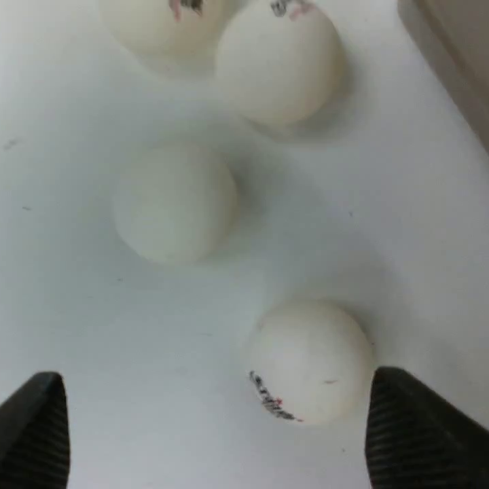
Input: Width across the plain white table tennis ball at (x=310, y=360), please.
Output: Around 1.7 in, I'd say.
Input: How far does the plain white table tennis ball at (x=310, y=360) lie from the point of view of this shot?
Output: It's 8.1 in away.
